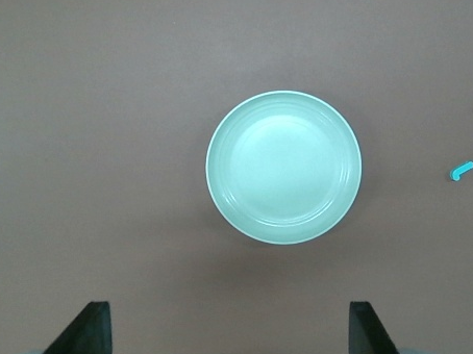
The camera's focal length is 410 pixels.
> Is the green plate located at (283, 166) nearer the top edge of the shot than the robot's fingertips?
yes
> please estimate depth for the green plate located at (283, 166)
about 21.0 in
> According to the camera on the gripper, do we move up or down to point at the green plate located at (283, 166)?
up
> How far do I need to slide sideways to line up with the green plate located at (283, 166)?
right 1.8 in
